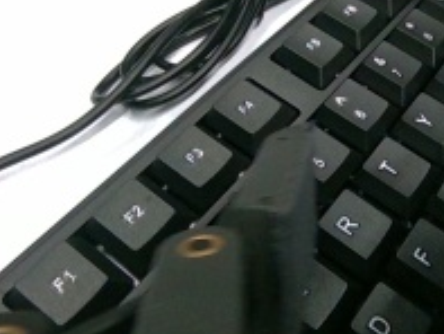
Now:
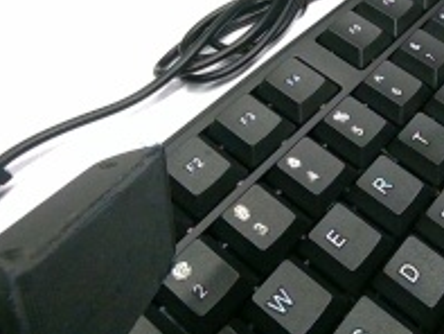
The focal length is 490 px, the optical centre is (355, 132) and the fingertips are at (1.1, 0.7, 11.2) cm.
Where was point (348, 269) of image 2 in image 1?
[311, 328]
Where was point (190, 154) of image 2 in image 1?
[128, 201]
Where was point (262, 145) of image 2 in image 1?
[212, 185]
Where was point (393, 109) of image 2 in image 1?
[357, 135]
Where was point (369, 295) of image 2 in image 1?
out of view
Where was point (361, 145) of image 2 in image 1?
[323, 179]
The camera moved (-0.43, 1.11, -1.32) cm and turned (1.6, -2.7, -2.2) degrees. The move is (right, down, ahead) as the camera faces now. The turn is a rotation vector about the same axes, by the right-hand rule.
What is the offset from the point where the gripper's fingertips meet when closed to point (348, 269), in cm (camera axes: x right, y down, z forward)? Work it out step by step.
Match in image 1: (311, 328)
Lens distortion: small
With the camera's turn undone = (311, 328) rotated by (-1.6, 2.7, 2.2) degrees = (326, 342)
Shift in y = 342 − 269 = 73 px
Pixels from centre = 342 − 132 = 210 px
Depth = (focal length × move down − pixels from centre × move ahead) ÷ shift = (490 × 1.11 − 210 × (-1.32)) ÷ 73 = (543.9 − (-277.2)) ÷ 73 = 821.1 ÷ 73 = 11.2 cm
Right of the camera = (x − centre x) × depth ÷ focal length = (348 − 355) × 11.2 ÷ 490 = -0.2 cm
Down from the camera = (y − centre y) × depth ÷ focal length = (269 − 132) × 11.2 ÷ 490 = 3.1 cm
From the fingertips = (right, down, depth) − fingertips = (-0.2, 3.1, 11.2) − (1.1, 0.7, 11.2) = (-1.3, 2.4, 0.0) cm
Between the fingers? no
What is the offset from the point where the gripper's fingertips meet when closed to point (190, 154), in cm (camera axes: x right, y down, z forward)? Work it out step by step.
Match in image 1: (128, 201)
Lens distortion: small
With the camera's turn undone = (128, 201) rotated by (-1.6, 2.7, 2.2) degrees = (152, 205)
Shift in y = 205 − 154 = 51 px
Pixels from centre = 205 − 132 = 73 px
Depth = (focal length × move down − pixels from centre × move ahead) ÷ shift = (490 × 1.11 − 73 × (-1.32)) ÷ 51 = (543.9 − (-96.36)) ÷ 51 = 640.26 ÷ 51 = 12.6 cm
Right of the camera = (x − centre x) × depth ÷ focal length = (190 − 355) × 12.6 ÷ 490 = -4.2 cm
Down from the camera = (y − centre y) × depth ÷ focal length = (154 − 132) × 12.6 ÷ 490 = 0.6 cm
From the fingertips = (right, down, depth) − fingertips = (-4.2, 0.6, 12.6) − (1.1, 0.7, 11.2) = (-5.3, -0.1, 1.4) cm
Between the fingers? no
